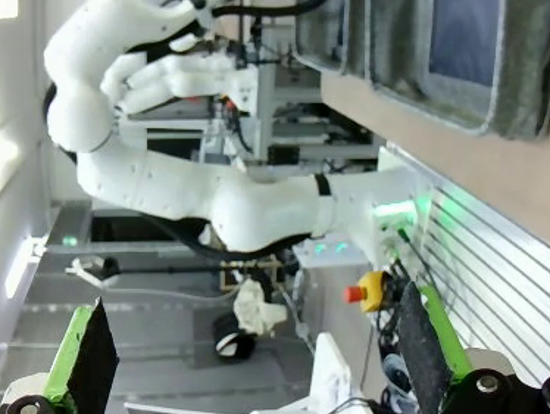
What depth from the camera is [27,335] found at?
3908mm

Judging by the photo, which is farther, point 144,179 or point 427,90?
point 144,179

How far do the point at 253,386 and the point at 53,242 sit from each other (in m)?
2.55

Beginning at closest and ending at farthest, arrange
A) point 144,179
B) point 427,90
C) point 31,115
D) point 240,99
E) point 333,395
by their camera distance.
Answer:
point 427,90, point 144,179, point 333,395, point 240,99, point 31,115

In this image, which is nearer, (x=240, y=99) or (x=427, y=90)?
(x=427, y=90)

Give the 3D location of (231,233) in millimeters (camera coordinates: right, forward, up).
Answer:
(-76, 942, -47)

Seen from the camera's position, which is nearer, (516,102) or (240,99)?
(516,102)

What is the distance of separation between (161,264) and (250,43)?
2.82 m

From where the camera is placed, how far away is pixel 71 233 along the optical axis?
516.1 cm

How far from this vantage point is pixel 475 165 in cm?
59.1

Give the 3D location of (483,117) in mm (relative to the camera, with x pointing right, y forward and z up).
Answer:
(223, 541, 92)

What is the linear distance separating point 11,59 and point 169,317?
107.08 inches

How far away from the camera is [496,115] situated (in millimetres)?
431

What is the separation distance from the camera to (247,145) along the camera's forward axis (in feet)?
8.73

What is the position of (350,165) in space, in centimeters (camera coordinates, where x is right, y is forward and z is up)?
(39.1, 275.3, 20.9)

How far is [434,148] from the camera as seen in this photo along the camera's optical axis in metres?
0.68

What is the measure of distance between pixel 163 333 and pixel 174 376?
48.4cm

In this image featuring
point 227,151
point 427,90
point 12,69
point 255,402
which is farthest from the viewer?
point 12,69

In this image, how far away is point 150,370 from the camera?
3.94 metres

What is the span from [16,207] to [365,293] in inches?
162.45

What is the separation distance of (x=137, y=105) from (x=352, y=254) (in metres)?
1.40

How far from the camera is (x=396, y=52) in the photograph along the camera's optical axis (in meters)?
0.68

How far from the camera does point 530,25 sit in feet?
1.36
